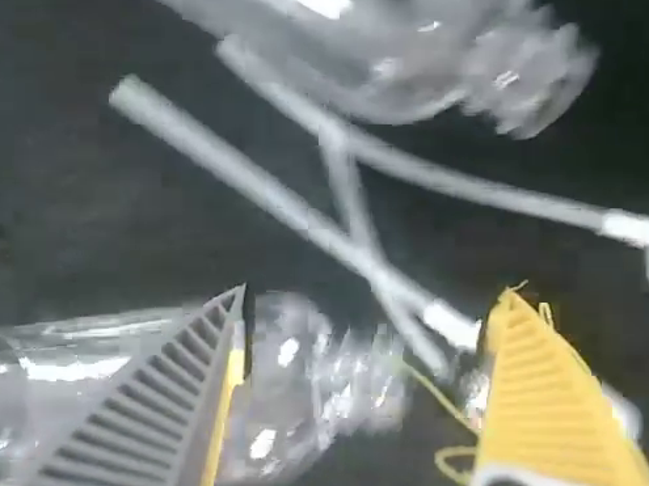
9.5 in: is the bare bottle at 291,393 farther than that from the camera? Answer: No
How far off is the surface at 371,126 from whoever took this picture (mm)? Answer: About 144 mm
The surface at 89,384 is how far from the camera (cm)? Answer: About 18 cm
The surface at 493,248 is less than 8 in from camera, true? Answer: Yes
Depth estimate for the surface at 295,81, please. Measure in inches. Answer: About 6 in
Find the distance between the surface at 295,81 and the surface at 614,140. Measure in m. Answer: About 0.07 m
